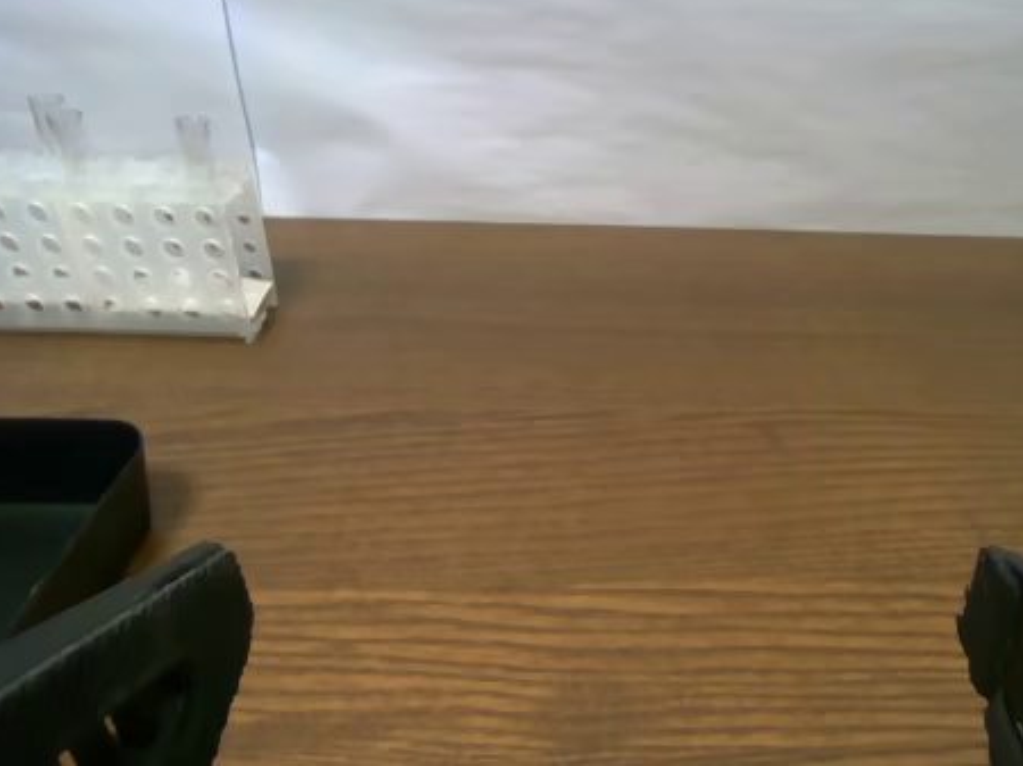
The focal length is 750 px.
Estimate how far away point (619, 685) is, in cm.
27.7
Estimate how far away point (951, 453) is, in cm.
40.6
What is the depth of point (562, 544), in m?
0.33
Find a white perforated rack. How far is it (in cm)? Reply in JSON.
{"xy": [123, 251], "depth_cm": 40.7}
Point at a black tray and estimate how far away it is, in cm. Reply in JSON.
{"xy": [12, 494], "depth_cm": 32.2}
